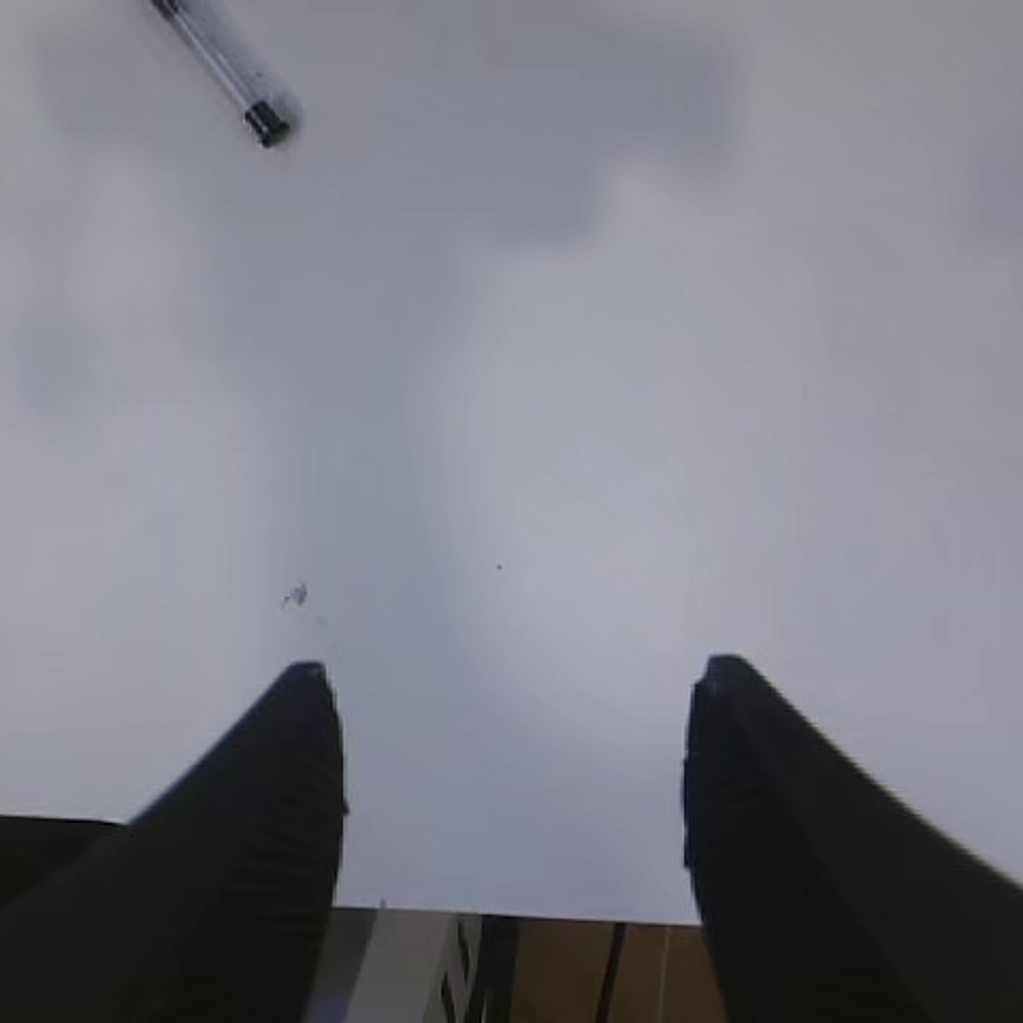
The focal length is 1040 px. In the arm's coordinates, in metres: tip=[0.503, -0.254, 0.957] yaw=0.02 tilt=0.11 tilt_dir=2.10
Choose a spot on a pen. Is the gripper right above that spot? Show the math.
Pen: pixel (263, 107)
Going straight down, the gripper lands at: (526, 366)
Offset right in the picture ≈ -0.065 m
Offset up in the picture ≈ 0.063 m
Picture right, in the arm's axes = (cos(yaw), sin(yaw)) = (cos(0.02), sin(0.02)) = (1.000, 0.020)
Picture up, in the arm's axes = (-sin(yaw), cos(yaw)) = (-0.020, 1.000)
Move = offset right * picture right + offset up * picture up = -0.065 * (1.000, 0.020) + 0.063 * (-0.020, 1.000) = (-0.066, 0.062) m
Goal = tip + move = (0.503, -0.254) + (-0.066, 0.062) = (0.437, -0.192) m
Length of the move = sqrt((-0.066)^2 + 0.062^2) = 0.091 m
Lined up (within 0.02 m)? 0.091 >= 0.02, so no
